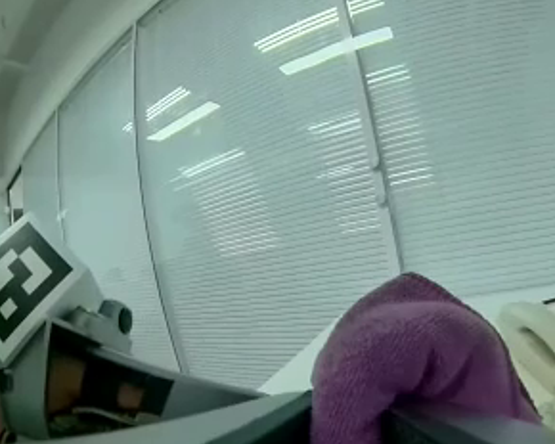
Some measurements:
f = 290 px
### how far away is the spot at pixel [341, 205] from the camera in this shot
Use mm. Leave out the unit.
873

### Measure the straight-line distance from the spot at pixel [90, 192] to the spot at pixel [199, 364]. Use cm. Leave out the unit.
121.2

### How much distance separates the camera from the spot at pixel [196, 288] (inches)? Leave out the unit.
48.4

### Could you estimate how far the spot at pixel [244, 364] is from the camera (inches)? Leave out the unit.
44.0

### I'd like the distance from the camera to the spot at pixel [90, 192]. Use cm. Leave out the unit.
169.0

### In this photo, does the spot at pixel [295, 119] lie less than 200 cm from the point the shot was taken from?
Yes

